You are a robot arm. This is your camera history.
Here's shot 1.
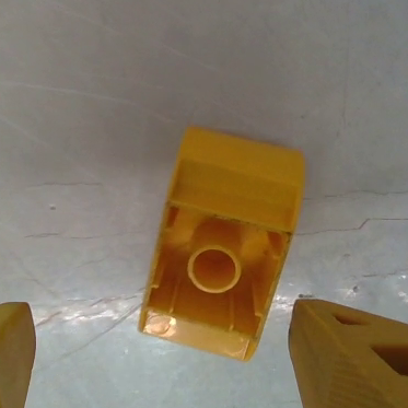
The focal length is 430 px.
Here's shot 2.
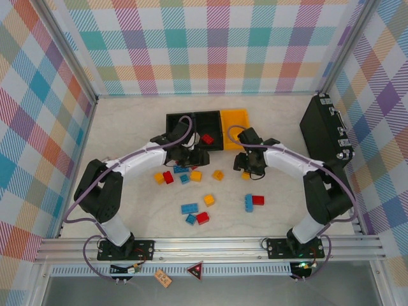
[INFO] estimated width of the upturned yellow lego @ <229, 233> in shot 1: 3 cm
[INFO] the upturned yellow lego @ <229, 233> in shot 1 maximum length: 6 cm
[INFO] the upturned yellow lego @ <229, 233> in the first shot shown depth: 11 cm
